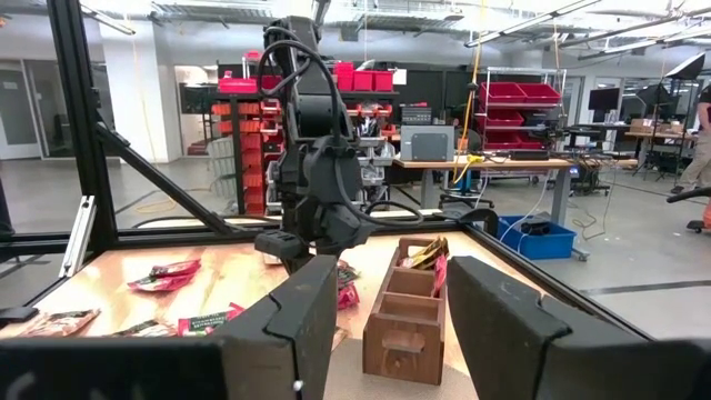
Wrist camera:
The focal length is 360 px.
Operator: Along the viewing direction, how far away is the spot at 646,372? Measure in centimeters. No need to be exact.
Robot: I'd estimate 4 centimeters.
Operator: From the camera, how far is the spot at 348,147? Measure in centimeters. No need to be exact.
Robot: Somewhere near 42 centimeters.
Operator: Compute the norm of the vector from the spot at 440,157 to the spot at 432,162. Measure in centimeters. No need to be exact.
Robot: That's roughly 9 centimeters.
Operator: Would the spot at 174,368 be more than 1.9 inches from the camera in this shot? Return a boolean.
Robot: False
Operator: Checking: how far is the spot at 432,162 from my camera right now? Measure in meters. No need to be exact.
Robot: 2.41 meters.
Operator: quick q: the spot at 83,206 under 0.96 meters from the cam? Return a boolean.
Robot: True
